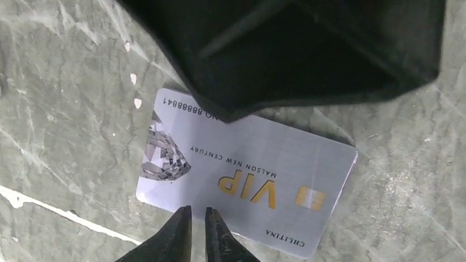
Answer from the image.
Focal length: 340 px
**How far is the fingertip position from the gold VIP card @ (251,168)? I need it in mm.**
31

